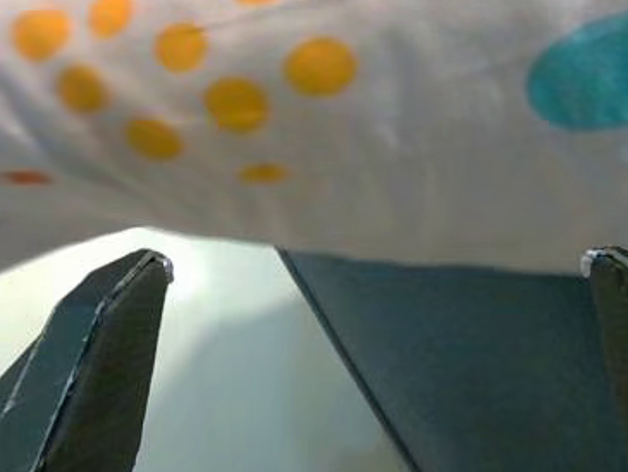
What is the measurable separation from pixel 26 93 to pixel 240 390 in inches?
25.43

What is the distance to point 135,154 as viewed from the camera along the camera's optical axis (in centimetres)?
22.8

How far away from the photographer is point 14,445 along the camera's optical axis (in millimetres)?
71

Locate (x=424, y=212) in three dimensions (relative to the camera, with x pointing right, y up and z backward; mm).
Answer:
(35, 8, -224)

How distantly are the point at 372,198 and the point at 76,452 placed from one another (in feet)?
0.514

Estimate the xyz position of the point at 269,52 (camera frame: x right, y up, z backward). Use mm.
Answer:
(-13, 53, -199)

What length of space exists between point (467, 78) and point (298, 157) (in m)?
0.058

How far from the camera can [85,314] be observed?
0.286ft

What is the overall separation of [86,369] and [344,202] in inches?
6.06

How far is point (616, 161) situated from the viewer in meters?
0.188

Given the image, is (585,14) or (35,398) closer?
(35,398)

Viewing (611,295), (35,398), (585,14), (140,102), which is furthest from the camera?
(140,102)

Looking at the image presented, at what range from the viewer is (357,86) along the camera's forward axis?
0.195 meters

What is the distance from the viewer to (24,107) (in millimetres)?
223

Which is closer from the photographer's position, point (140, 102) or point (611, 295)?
point (611, 295)

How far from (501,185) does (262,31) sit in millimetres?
83

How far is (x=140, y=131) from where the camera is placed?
0.726 feet

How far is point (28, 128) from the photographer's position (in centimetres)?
22.5

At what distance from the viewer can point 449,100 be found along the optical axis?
7.45 inches

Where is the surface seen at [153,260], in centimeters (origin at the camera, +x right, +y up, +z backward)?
(-2.5, -0.4, -10.9)

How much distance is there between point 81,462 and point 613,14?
0.502ft

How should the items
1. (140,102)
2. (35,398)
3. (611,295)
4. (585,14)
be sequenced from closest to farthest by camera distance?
(35,398), (611,295), (585,14), (140,102)
